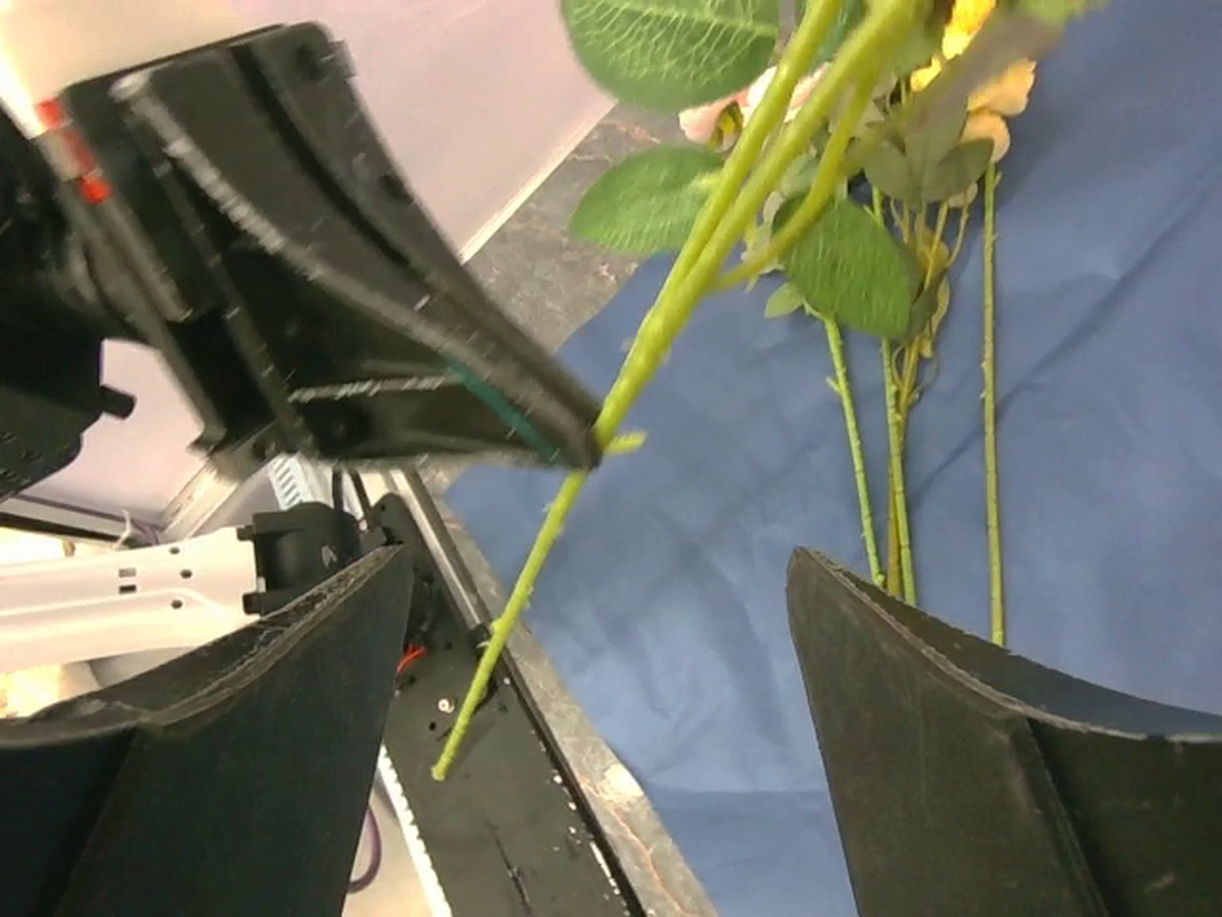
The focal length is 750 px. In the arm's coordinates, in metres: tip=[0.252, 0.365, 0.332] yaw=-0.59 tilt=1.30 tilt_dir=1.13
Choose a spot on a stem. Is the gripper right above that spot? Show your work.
Stem: at (833, 329)
Spot straight below the gripper: (872, 692)
Offset right in the image ≈ 0.009 m, ignoring height (the point only appears left of the landing spot because of the viewpoint)
Offset up in the image ≈ 0.215 m
Image right, in the arm's axes = (cos(yaw), sin(yaw)) = (cos(-0.59), sin(-0.59)) = (0.831, -0.556)
Image up, in the arm's axes = (-sin(yaw), cos(yaw)) = (0.556, 0.831)
Move = offset right * image right + offset up * image up = 0.009 * (0.831, -0.556) + 0.215 * (0.556, 0.831) = (0.127, 0.174) m
Goal = tip + move = (0.252, 0.365) + (0.127, 0.174) = (0.379, 0.539) m
Length of the move = sqrt(0.127^2 + 0.174^2) = 0.215 m
Lined up (within 0.02 m)? 0.215 >= 0.02, so no
